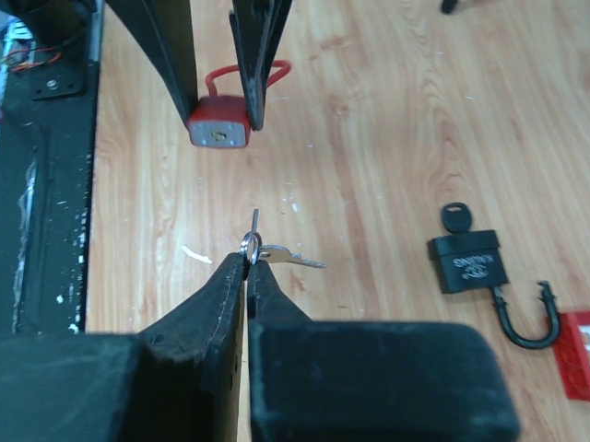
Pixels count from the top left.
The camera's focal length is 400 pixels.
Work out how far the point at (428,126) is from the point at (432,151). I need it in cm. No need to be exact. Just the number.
3
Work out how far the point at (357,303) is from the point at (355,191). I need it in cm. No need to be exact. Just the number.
11
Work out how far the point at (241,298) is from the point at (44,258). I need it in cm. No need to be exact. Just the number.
37
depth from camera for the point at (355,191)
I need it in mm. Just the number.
396
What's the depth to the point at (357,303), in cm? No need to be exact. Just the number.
36
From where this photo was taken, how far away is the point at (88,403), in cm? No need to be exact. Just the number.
3
